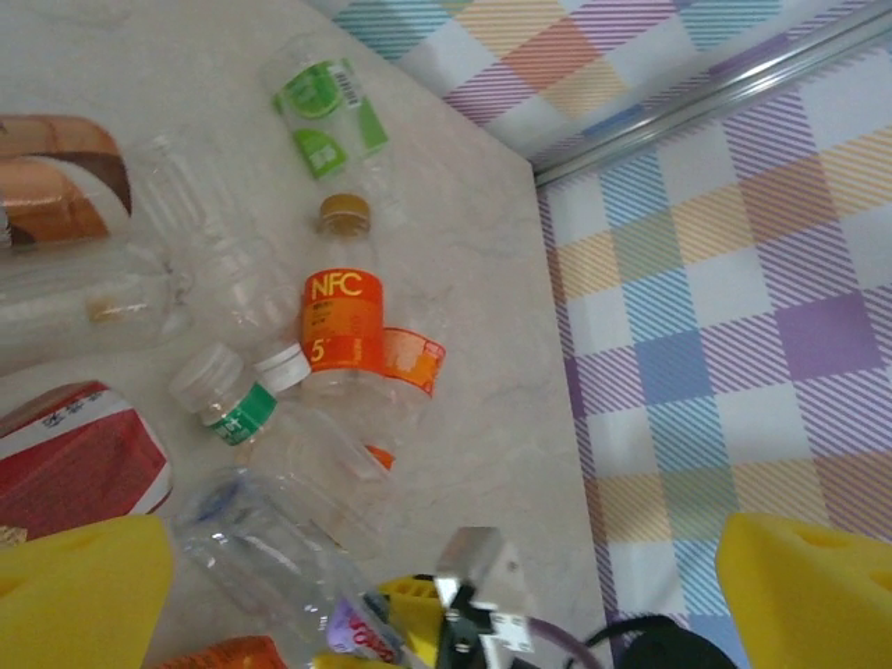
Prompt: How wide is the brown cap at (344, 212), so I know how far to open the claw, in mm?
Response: 39mm

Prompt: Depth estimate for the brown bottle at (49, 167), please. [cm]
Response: 24.1cm

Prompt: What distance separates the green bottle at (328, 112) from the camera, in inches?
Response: 16.5in

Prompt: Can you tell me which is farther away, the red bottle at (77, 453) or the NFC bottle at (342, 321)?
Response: The NFC bottle

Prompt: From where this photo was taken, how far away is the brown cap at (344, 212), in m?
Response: 0.420m

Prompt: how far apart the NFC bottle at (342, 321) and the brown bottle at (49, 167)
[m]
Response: 0.182m

